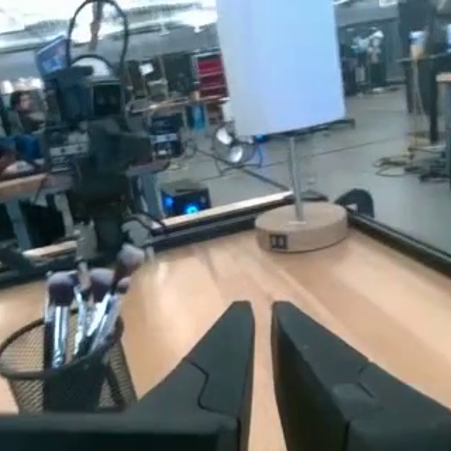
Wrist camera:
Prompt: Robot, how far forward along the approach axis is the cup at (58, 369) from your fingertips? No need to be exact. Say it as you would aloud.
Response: Seventeen centimetres

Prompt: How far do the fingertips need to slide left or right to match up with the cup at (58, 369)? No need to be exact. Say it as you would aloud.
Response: Left: twelve centimetres

